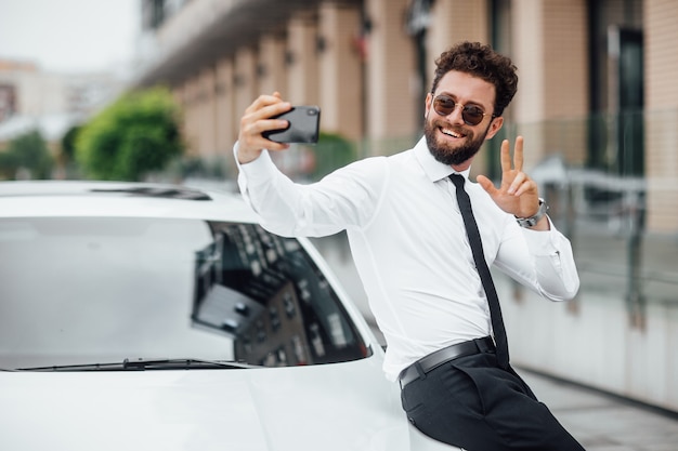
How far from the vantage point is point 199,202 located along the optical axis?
3.92 m

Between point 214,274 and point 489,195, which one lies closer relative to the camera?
point 489,195

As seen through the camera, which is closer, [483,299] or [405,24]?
[483,299]

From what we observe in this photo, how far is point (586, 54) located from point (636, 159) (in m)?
6.63

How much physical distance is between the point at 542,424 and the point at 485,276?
15.8 inches

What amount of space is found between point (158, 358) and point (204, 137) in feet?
124

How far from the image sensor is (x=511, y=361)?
836 centimetres

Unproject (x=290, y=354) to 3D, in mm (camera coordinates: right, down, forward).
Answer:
(-162, 433, 3377)

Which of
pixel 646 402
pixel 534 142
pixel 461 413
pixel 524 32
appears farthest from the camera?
pixel 524 32

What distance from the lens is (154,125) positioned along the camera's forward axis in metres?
23.9

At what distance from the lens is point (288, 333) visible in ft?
11.5

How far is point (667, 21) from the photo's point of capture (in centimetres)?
1053

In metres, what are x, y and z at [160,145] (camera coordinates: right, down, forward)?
(-4.21, -1.89, 23.77)

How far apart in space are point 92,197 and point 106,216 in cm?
23

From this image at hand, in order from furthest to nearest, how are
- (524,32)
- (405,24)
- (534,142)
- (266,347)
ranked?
(405,24) > (524,32) > (534,142) > (266,347)

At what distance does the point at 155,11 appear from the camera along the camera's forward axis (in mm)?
51969

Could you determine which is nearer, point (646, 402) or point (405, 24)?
point (646, 402)

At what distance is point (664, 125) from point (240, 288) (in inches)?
167

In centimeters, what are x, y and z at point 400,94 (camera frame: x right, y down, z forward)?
(117, -250, 1917)

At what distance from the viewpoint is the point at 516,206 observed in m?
2.54

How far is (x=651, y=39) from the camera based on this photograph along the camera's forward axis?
10852 millimetres

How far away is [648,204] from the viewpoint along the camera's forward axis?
23.6ft

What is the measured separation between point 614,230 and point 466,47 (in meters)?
5.17
